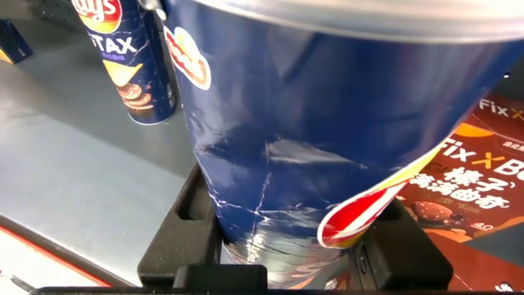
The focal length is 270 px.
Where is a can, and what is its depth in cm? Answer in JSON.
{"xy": [120, 27], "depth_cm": 25.4}
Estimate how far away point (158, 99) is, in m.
0.34
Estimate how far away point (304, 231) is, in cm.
7.1
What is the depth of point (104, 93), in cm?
38.9
